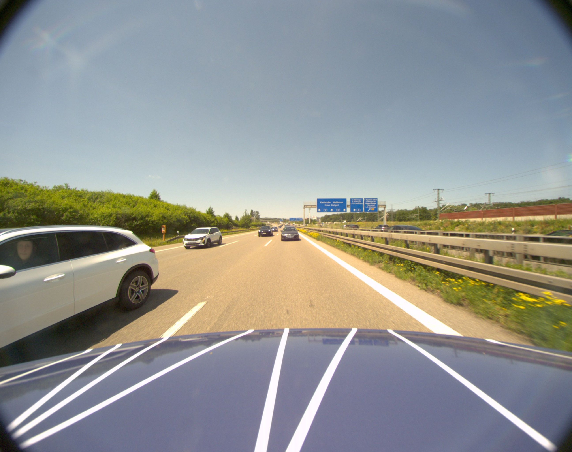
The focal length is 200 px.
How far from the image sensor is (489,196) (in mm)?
71942

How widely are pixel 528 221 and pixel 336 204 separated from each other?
37240 mm

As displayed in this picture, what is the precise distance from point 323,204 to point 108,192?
158 feet

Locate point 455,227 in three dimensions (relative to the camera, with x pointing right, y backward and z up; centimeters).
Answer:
(3394, -4046, 22)

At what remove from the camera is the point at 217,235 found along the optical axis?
17.7 m

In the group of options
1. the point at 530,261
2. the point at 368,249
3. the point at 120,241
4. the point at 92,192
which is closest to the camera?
the point at 530,261

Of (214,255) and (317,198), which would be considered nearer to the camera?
(214,255)

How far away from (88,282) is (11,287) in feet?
2.80

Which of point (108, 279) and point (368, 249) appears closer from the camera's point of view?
point (108, 279)

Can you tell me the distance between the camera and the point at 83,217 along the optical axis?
2136 cm

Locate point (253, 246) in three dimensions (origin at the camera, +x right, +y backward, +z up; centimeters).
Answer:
(-281, -1653, -149)

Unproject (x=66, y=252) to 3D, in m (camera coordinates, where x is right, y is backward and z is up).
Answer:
(-3.20, -2.91, -0.36)

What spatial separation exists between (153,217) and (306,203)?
40.1m

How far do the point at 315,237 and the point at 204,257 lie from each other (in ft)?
40.0

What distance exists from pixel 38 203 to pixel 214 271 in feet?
72.5

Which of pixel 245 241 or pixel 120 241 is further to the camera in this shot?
pixel 245 241

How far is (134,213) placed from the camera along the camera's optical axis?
27.9m

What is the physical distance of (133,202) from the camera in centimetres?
3266

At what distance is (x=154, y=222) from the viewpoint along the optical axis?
30.6 meters

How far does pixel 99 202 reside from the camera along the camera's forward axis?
92.6ft

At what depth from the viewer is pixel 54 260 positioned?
3.02 m

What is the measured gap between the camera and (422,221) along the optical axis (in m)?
53.5

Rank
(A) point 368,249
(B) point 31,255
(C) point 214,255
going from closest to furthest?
(B) point 31,255 → (A) point 368,249 → (C) point 214,255
